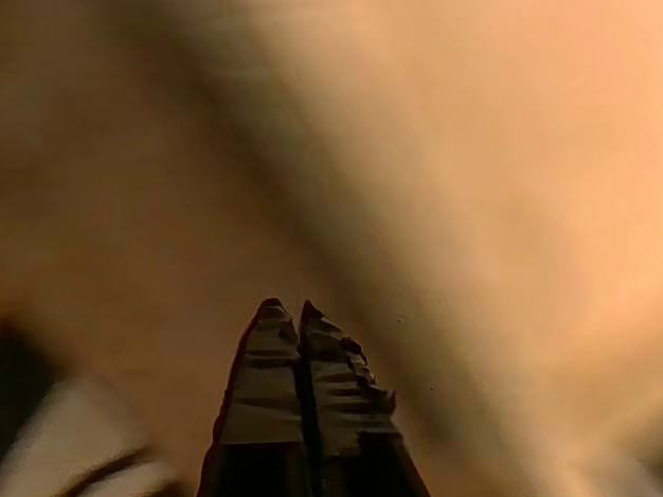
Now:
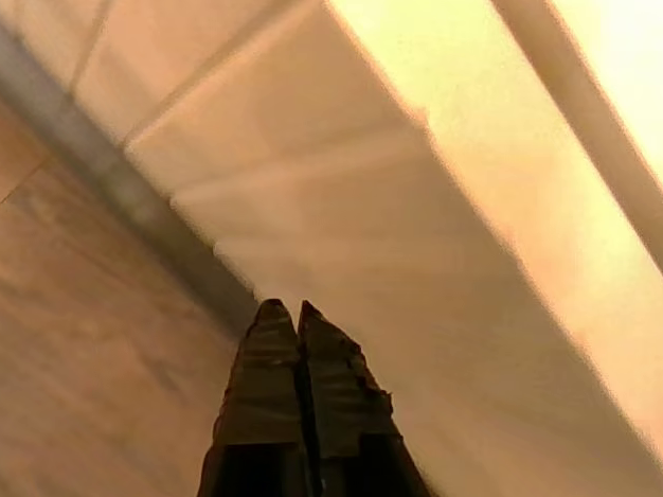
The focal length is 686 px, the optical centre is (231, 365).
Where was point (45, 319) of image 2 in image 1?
out of view
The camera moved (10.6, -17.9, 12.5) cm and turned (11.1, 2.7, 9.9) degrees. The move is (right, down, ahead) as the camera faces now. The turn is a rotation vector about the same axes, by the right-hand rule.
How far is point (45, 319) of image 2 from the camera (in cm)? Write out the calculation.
In image 1: out of view, so can't triangulate
Estimated depth ≈ 48.0 cm
